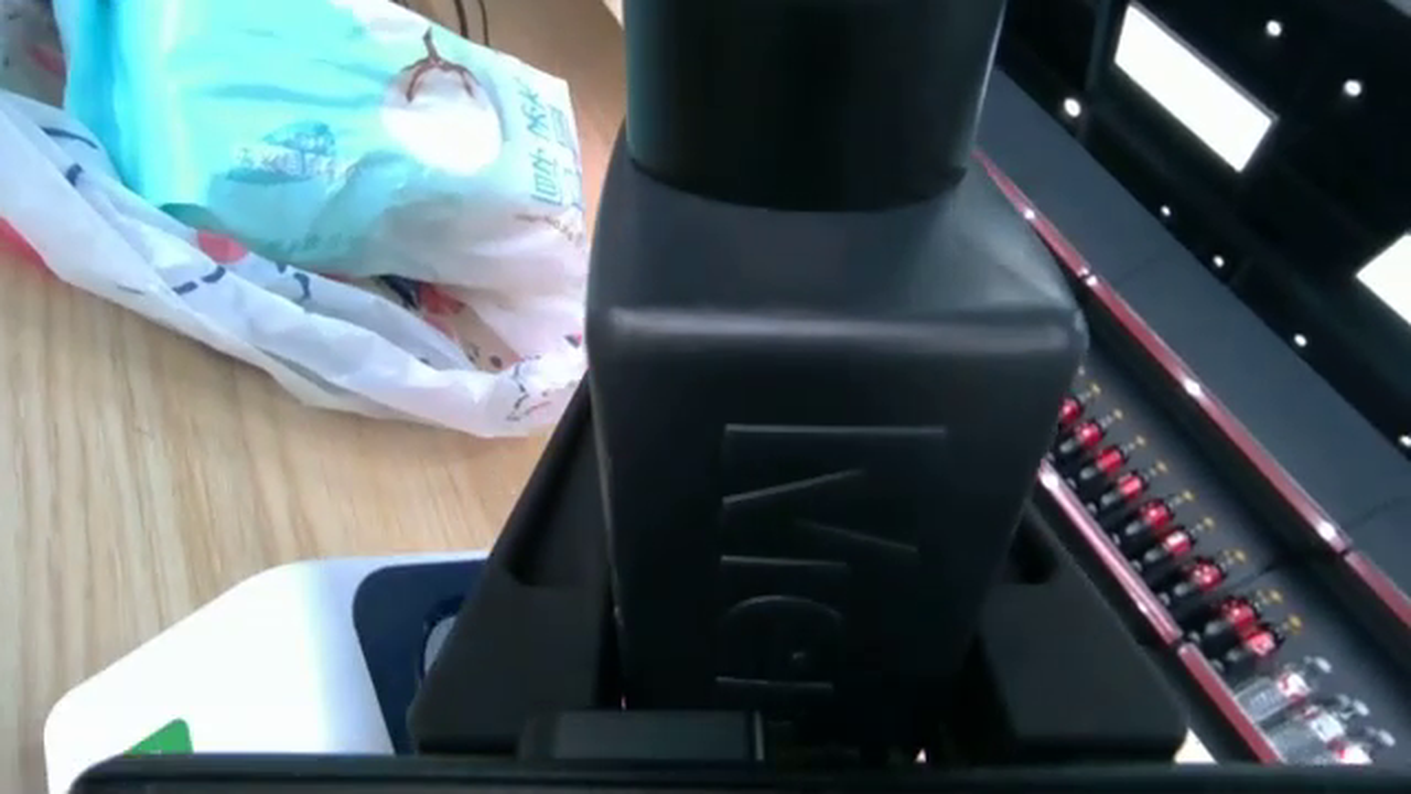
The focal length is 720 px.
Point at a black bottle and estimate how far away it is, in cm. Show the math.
Position in the image: (841, 331)
Endpoints: (591, 366), (1076, 366)
Size in pixels = 1076 - 591 = 485 px
Physical size ≈ 3.6 cm
Distance = focal length * physical size / size in pixels = 720 * 3.6 / 485 = 5.3 cm
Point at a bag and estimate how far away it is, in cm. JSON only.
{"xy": [364, 362], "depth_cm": 21.2}
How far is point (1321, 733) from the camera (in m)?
1.734
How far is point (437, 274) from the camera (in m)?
0.288
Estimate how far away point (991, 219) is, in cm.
6.0
